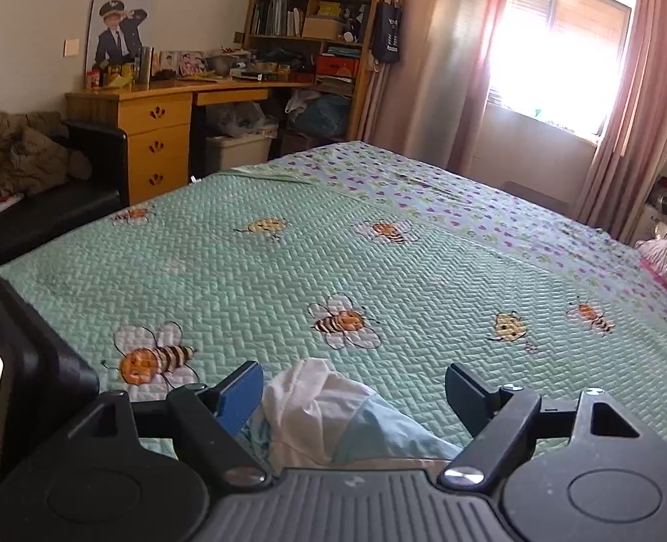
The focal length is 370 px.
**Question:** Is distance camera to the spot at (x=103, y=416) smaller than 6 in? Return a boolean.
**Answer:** True

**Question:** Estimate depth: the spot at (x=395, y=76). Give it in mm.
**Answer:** About 2200 mm

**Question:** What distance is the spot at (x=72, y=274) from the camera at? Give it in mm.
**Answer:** About 574 mm

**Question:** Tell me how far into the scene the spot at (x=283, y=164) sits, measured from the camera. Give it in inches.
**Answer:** About 51.3 in

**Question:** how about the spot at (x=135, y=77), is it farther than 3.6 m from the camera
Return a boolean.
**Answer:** False

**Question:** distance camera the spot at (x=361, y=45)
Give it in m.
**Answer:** About 2.023 m

